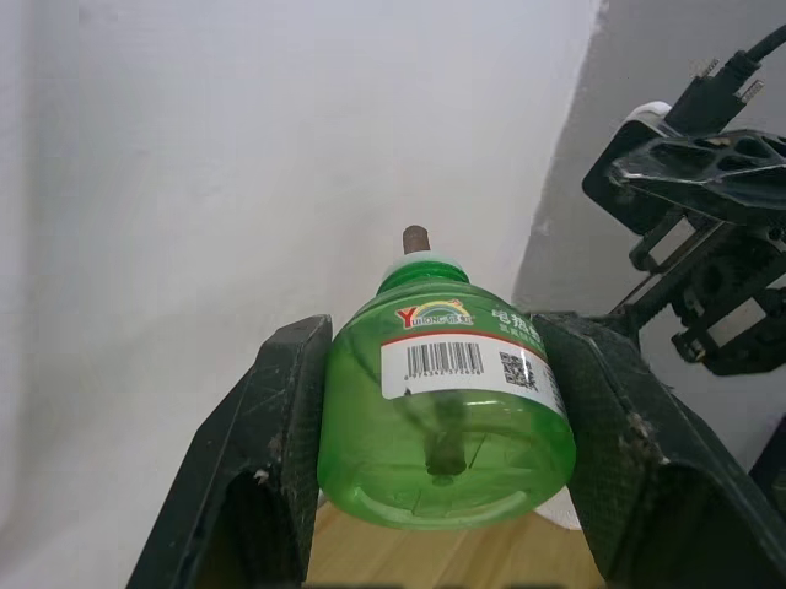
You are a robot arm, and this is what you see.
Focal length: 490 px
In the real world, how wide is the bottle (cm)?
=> 4.4 centimetres
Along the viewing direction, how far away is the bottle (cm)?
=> 6.6 centimetres
